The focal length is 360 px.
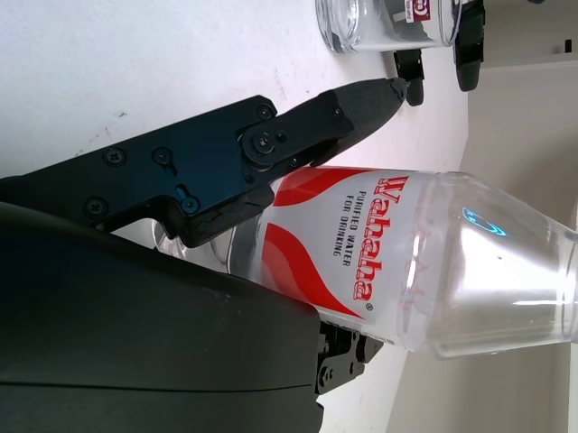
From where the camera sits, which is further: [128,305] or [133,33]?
[133,33]

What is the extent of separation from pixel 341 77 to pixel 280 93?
82 millimetres

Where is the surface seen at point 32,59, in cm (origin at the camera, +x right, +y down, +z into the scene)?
(-7.4, -4.4, 9.8)

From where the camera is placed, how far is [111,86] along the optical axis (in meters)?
0.119

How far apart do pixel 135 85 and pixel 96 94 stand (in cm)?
1.6

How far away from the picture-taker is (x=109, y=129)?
12.1 centimetres

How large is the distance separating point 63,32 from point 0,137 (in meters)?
0.036

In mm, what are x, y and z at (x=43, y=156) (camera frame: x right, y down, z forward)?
(-75, -18, 104)

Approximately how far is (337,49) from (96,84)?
169mm

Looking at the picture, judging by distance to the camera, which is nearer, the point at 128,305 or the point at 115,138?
the point at 128,305

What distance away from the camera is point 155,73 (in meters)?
0.132

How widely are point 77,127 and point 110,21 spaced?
37mm

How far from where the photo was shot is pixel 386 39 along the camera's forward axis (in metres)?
0.228

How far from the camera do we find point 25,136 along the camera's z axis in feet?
0.326

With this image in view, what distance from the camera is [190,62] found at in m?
0.144

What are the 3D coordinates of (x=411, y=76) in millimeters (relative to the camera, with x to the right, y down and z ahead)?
(120, -148, 369)

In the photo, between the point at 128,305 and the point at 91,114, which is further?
the point at 91,114

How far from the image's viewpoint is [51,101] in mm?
104

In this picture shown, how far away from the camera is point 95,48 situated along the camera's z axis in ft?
0.368

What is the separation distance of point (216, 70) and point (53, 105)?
0.234 feet

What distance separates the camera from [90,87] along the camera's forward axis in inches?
4.44
